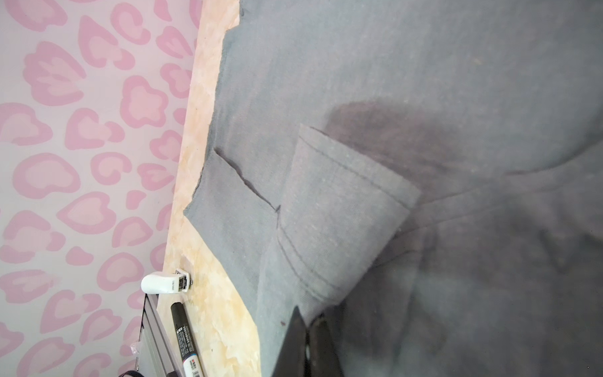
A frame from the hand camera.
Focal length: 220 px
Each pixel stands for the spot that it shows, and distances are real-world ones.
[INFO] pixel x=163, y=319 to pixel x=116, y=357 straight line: 204 mm
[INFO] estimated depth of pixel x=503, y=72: 88 mm
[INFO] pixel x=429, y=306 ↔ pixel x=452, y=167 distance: 59 mm
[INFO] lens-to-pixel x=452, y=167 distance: 97 mm
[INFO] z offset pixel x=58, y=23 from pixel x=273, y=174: 170 mm
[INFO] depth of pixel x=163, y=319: 381 mm
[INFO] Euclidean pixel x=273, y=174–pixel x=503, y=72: 149 mm
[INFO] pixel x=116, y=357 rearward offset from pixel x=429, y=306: 363 mm
